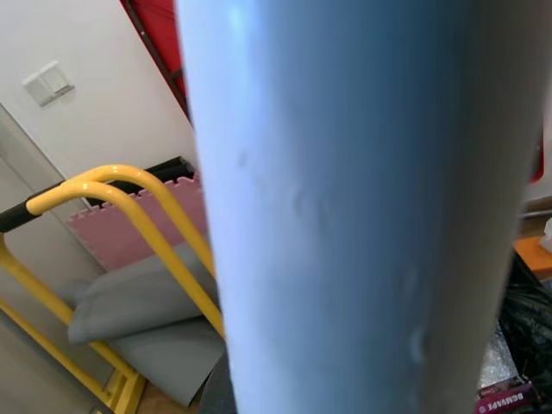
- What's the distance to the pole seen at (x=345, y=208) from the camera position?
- 4.7 centimeters.
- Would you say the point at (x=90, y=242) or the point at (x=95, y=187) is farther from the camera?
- The point at (x=90, y=242).
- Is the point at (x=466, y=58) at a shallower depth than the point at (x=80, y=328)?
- Yes.
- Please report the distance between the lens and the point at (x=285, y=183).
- 4.9 centimeters.
